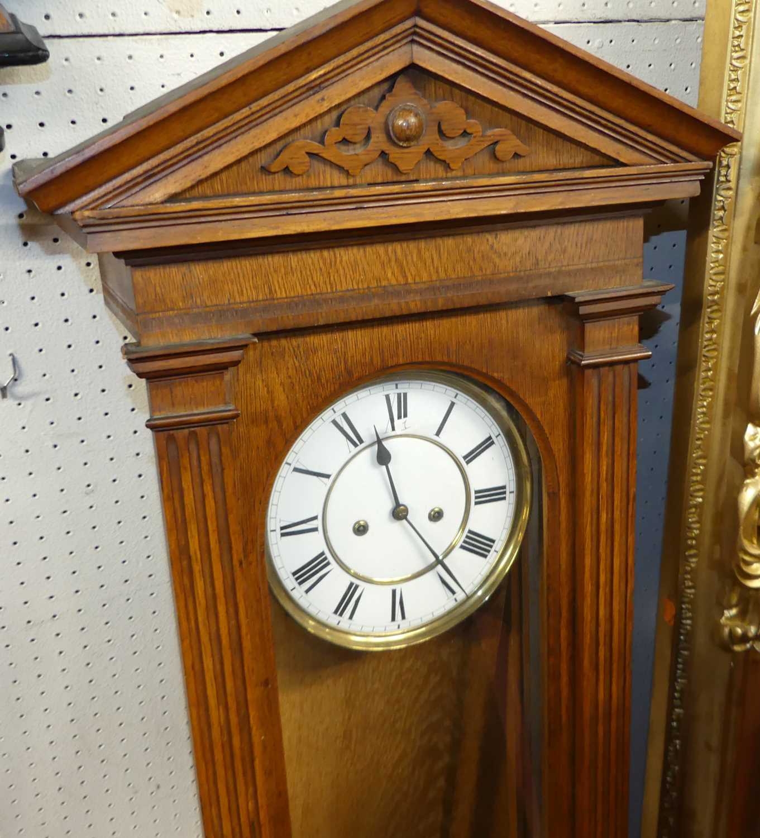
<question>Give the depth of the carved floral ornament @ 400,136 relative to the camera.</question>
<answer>71.6 centimetres</answer>
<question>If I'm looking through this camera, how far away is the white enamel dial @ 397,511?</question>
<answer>80.6 centimetres</answer>
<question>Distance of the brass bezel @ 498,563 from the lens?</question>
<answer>84.4 centimetres</answer>
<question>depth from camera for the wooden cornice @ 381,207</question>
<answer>71.8 centimetres</answer>
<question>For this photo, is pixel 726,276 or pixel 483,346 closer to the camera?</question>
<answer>Pixel 483,346</answer>
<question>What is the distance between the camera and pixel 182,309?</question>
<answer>71.1 centimetres</answer>
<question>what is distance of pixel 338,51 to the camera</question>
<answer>69.3 centimetres</answer>
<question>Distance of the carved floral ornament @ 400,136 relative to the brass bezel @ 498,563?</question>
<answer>28.7 centimetres</answer>
